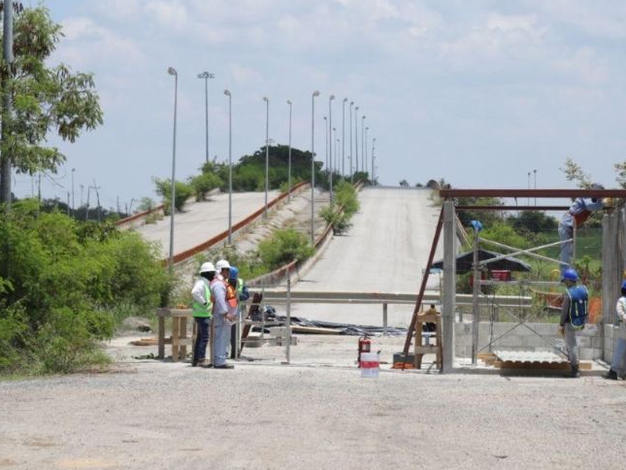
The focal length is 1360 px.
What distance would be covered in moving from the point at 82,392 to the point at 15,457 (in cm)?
596

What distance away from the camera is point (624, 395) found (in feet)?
60.6

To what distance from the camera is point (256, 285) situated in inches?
1887

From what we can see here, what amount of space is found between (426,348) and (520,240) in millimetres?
38537

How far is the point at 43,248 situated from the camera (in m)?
21.9

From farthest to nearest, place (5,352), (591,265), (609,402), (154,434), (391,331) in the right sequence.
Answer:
1. (591,265)
2. (391,331)
3. (5,352)
4. (609,402)
5. (154,434)

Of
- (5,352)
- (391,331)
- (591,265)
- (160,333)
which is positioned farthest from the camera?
(591,265)

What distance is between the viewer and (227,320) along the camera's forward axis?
2269 centimetres

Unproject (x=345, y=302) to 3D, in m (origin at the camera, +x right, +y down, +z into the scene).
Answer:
(1.02, 2.09, 42.10)

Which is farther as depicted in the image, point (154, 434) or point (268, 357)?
point (268, 357)

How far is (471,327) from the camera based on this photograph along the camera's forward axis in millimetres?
24264

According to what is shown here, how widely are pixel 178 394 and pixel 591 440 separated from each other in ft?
20.4

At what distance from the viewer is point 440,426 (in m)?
14.4

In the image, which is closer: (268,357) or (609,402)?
(609,402)

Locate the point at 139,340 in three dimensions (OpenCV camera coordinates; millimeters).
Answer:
(-3840, 2329, 30226)

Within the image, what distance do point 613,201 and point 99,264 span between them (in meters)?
9.33

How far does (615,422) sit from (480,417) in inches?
59.4

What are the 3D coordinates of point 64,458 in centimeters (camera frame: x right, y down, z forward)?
(-214, 192, 1179)

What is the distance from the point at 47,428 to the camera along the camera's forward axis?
13.9 m

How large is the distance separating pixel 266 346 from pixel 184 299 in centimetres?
1248

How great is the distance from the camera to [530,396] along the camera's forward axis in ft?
59.5

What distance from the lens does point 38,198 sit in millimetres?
24180
